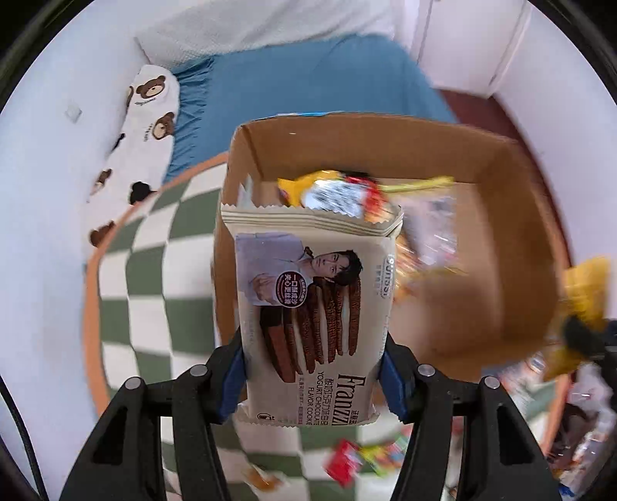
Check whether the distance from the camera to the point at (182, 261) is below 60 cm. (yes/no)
Yes
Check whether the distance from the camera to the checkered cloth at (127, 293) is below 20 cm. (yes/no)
No
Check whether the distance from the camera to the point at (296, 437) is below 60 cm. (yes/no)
Yes
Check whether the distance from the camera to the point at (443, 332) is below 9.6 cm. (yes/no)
No
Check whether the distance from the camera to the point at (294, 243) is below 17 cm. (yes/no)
Yes
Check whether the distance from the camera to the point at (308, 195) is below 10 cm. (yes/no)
No
